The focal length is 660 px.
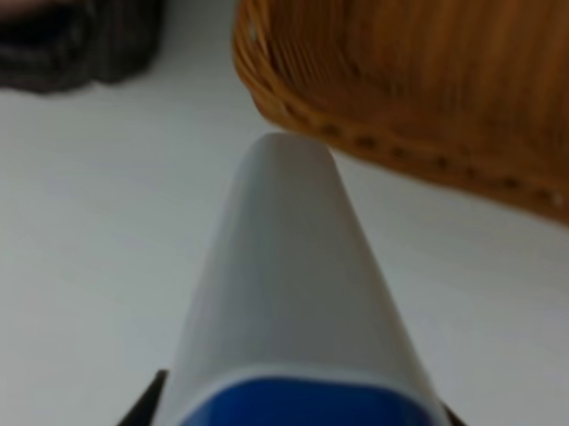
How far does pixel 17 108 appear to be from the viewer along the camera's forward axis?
351mm

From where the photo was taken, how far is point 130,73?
1.109ft

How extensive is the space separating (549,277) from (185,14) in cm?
21.7

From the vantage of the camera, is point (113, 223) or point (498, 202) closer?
point (498, 202)

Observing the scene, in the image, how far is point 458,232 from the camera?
31.8 centimetres

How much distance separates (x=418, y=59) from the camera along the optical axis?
1.034 feet

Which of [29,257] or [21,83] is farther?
[29,257]

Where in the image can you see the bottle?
[286, 298]

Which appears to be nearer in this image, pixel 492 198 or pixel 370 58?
pixel 492 198

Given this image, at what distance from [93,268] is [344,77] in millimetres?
163

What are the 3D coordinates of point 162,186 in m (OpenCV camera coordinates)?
(-0.063, -0.014, 0.340)

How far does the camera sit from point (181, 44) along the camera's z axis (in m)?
0.336

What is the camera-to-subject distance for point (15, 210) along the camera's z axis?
13.91 inches

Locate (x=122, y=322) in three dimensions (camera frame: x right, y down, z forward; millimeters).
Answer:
(-85, 57, 345)

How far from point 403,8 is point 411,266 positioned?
122 mm

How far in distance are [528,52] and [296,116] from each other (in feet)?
0.376

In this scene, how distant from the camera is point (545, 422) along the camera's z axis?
0.099 meters

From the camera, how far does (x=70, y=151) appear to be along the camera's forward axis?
1.140 ft
